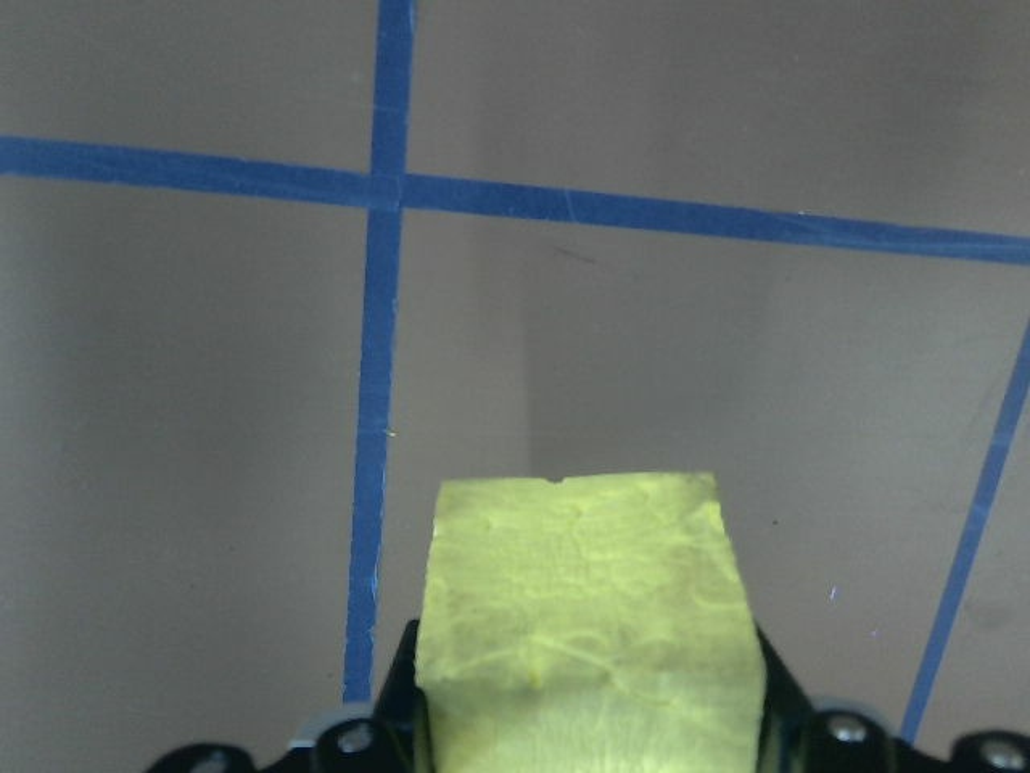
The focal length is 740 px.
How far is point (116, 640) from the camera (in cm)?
24.2
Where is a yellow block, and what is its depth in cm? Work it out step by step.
Location: (588, 643)
Edge pixels: (422, 623), (752, 623)
Apparent span = 752 - 422 = 330 px
Physical span ≈ 5.8 cm
Depth = focal length × physical span / apparent span = 740 × 5.8 / 330 = 13.0 cm
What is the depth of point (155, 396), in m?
0.220
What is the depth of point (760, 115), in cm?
23.1
